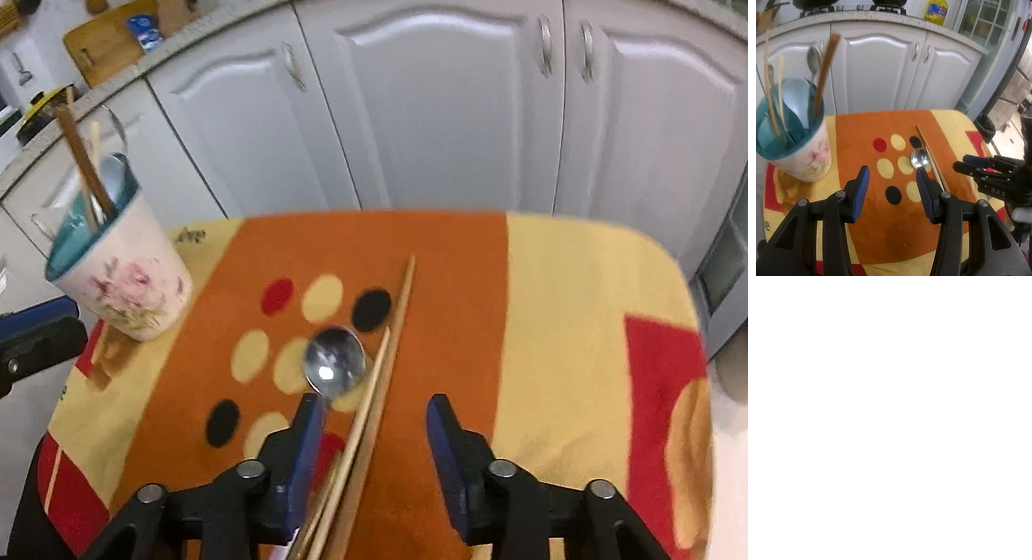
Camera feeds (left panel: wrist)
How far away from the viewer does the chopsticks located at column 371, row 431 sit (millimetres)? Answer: I'd estimate 182 millimetres.
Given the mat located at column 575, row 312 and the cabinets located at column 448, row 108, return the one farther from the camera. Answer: The cabinets is deeper.
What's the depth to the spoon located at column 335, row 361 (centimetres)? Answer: The spoon located at column 335, row 361 sits about 19.5 centimetres away.
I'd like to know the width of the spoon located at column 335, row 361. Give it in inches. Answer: I'd put it at 1.5 inches.
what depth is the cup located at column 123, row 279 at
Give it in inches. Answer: Estimated at 8.6 inches.
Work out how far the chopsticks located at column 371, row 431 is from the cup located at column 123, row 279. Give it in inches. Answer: roughly 8.6 inches
